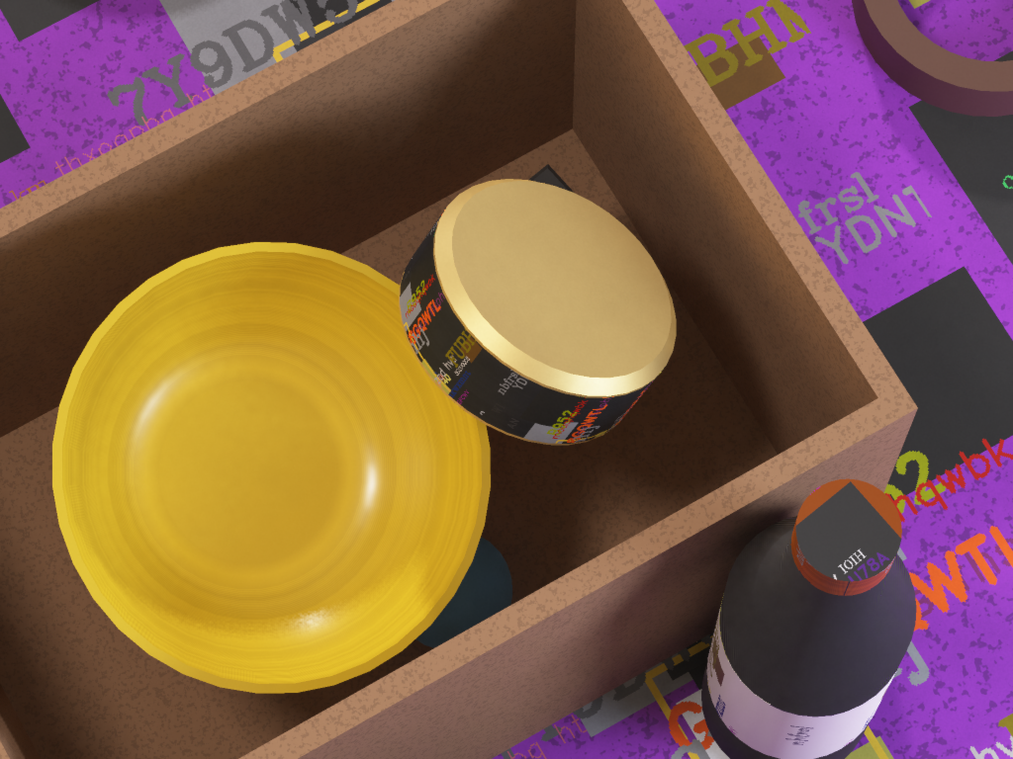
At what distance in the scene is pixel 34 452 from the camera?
1116 millimetres

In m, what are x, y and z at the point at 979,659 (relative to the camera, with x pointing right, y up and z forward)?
(0.168, -0.100, 1.092)

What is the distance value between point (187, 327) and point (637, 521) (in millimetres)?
207

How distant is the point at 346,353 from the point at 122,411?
76 mm

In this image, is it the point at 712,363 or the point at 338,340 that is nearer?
the point at 338,340

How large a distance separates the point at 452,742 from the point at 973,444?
0.764 ft

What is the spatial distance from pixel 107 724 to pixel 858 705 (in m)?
0.278

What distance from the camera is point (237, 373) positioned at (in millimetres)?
993

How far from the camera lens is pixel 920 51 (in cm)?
113.8

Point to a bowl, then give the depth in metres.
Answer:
(266,470), 0.994 metres

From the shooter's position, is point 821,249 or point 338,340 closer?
point 338,340

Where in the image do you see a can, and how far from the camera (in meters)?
[536, 311], 0.948 meters

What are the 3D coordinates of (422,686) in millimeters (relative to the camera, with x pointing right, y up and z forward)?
(-25, -92, 918)

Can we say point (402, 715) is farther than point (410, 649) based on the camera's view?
No

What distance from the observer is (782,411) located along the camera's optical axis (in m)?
1.071

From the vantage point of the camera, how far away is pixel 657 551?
930 mm

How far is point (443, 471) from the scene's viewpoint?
993 millimetres

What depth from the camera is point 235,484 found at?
99.1 centimetres

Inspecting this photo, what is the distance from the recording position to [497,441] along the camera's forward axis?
111.5 centimetres
